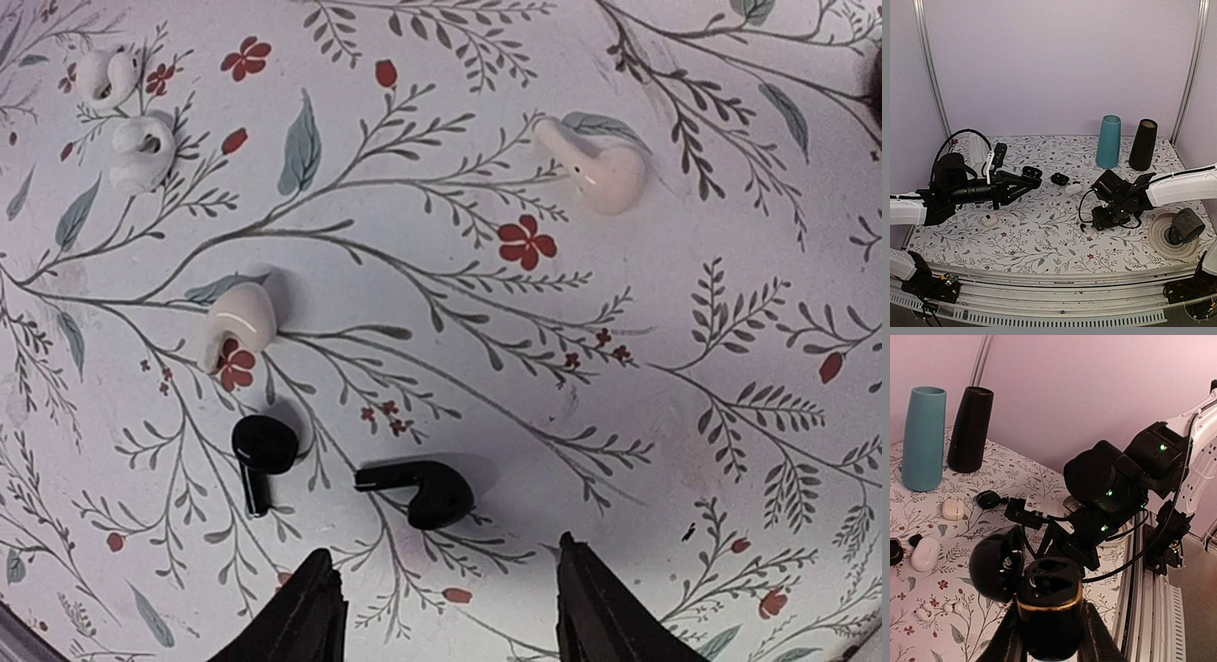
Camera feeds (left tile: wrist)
- Determine the distance from the table located at (717, 346) to the point at (186, 218). Measure in cm. Answer in JSON.
- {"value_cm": 15.7}
- How far is the table located at (717, 346) from me, looking through this camera? Measure in cm. Answer in JSON.
- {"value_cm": 11.2}
- Quick one: depth of the point at (114, 456)? Measure in cm. Answer in JSON.
- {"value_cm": 13.1}
